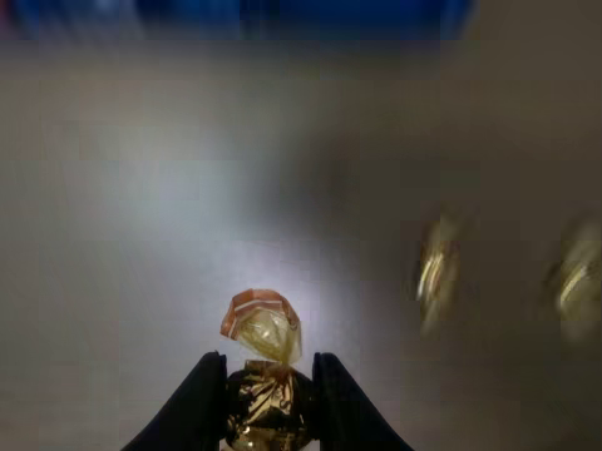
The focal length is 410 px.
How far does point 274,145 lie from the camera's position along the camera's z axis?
21.5 centimetres

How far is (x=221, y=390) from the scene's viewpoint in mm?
79

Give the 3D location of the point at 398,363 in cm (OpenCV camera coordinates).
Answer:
(5.6, 8.0, 24.0)

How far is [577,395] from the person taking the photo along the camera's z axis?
0.813 ft

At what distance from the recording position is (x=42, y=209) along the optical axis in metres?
0.215

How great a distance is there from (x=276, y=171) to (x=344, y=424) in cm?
16.6

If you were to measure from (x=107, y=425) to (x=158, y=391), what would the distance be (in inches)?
1.58

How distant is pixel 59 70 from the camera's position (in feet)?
0.666

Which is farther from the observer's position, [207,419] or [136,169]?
[136,169]

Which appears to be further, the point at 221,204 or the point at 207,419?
the point at 221,204

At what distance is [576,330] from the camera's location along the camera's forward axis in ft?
0.788

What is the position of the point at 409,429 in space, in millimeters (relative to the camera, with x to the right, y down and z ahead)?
(65, 122, 248)

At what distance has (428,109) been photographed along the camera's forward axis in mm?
215

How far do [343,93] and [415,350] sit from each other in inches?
5.85

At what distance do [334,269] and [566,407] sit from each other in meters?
0.163

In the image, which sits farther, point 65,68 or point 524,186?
point 524,186

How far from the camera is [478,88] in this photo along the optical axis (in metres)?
0.214
